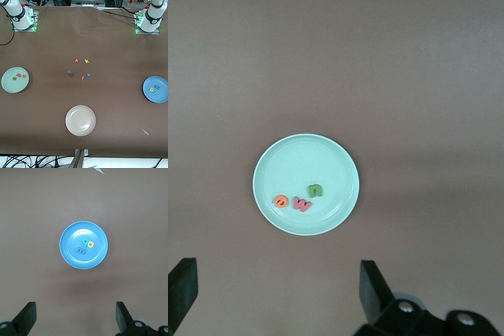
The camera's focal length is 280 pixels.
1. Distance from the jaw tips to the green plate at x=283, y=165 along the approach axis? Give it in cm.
36.9 cm.
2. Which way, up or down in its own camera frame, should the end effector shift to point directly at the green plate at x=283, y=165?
Up.
